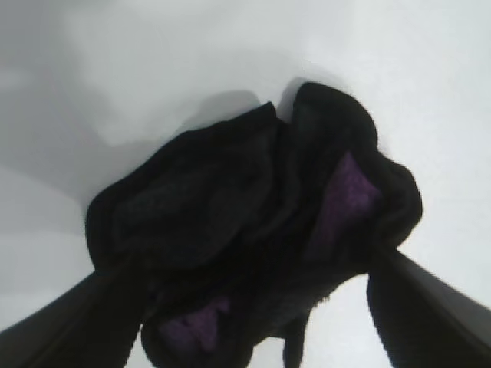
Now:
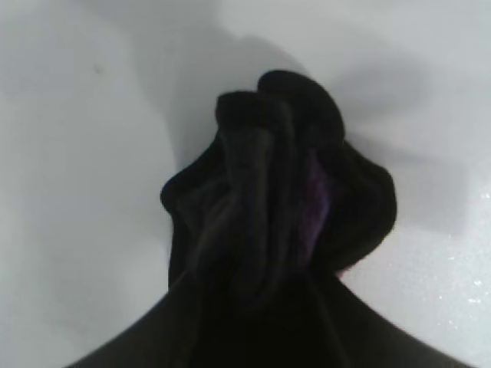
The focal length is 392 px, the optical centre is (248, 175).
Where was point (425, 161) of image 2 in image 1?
out of view
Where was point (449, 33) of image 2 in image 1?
out of view
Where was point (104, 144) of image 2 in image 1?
out of view
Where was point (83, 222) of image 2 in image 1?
out of view
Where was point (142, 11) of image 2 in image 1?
out of view
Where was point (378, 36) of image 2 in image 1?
out of view
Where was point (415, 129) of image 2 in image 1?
out of view
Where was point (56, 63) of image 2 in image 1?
out of view
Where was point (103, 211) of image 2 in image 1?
out of view
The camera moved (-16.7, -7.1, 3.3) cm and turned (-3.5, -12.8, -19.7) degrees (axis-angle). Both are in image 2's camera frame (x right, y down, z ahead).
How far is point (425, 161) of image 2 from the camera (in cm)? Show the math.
Same point in image 1: out of view, so can't triangulate
Depth ≈ 13.1 cm
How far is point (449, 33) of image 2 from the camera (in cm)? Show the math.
Same point in image 1: out of view, so can't triangulate
Depth ≈ 12.1 cm
